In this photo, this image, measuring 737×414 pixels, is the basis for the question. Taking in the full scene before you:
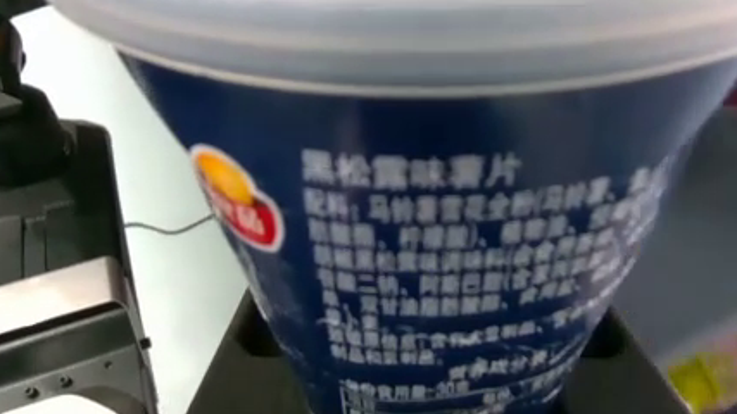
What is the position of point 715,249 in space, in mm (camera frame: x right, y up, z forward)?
(188, -23, 309)

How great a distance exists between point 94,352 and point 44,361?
0.04 m

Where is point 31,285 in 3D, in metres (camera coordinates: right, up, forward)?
(-0.280, -0.065, 0.463)

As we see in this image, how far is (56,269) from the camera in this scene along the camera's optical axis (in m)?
0.47

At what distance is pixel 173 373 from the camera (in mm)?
1313

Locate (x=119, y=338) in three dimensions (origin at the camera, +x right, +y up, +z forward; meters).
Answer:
(-0.204, -0.108, 0.460)

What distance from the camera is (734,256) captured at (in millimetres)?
305

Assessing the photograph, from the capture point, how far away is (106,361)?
45.2 centimetres

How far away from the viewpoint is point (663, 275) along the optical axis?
0.30 metres

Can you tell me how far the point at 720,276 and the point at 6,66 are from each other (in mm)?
538

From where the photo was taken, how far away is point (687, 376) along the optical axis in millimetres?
541

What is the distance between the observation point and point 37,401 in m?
0.42

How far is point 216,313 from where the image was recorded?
54.33 inches

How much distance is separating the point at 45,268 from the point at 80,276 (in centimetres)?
3.4

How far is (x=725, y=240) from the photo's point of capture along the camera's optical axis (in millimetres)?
312
